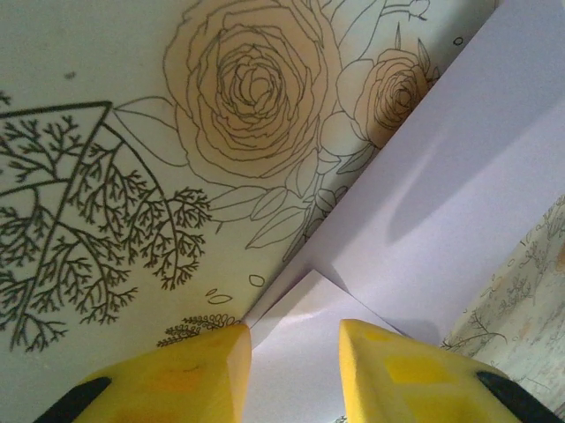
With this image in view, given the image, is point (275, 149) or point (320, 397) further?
point (320, 397)

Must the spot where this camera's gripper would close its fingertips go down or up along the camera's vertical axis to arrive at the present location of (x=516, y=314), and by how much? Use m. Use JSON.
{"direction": "down", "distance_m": 0.032}

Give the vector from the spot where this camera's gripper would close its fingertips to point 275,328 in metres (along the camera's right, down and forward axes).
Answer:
(-0.005, -0.001, 0.003)

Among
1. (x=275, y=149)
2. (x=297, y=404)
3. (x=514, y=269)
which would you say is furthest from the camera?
(x=514, y=269)

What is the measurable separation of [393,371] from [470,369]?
0.01 metres

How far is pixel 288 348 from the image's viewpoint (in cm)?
10.2

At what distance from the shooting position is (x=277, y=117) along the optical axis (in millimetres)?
75

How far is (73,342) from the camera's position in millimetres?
68

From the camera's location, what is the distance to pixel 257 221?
0.08 meters

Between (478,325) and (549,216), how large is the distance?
7.3cm

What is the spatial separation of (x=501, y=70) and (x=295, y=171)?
0.08 m

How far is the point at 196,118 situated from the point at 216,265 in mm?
34

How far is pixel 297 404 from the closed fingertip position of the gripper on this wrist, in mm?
35

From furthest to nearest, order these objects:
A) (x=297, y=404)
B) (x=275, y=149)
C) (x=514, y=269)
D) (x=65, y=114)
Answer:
(x=514, y=269) > (x=297, y=404) > (x=275, y=149) > (x=65, y=114)

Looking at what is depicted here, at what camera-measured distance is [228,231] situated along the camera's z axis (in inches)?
3.10

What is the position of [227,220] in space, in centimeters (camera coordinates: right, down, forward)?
(-1.3, 0.2, 7.8)

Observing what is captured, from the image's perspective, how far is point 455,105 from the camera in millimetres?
101

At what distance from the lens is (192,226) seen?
7.3 centimetres

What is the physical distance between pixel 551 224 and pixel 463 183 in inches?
4.74

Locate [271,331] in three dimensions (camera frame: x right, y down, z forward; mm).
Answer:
(-4, 34, 97)

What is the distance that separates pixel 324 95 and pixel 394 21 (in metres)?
0.03

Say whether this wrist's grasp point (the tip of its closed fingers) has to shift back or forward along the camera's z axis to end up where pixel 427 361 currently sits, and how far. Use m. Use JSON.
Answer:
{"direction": "back", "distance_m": 0.024}

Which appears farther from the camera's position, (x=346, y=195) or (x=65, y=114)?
(x=346, y=195)

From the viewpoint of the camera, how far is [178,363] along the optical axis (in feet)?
0.23

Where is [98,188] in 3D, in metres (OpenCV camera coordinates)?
(-0.033, -0.004, 0.061)

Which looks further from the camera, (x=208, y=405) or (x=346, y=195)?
(x=346, y=195)

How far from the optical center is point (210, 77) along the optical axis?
65 mm
